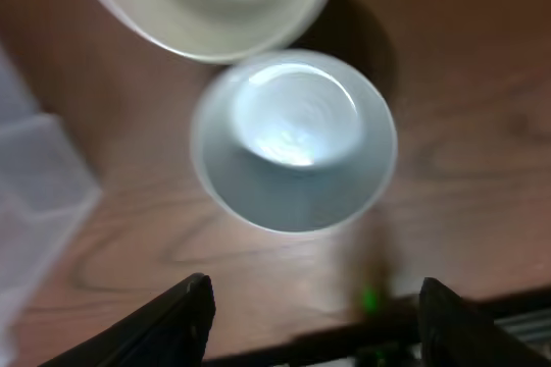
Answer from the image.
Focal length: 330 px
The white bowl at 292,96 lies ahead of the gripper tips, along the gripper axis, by 6.1 in.
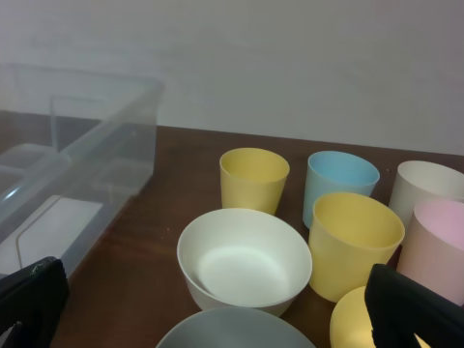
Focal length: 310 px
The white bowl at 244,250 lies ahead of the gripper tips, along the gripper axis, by 7.8 in.
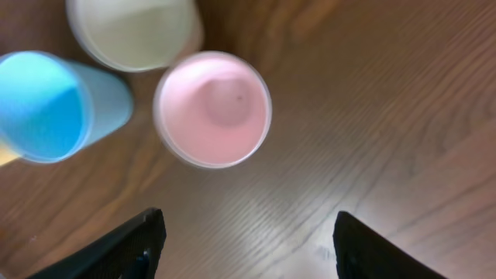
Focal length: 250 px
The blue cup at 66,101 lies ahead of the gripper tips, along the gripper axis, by 5.9 in.
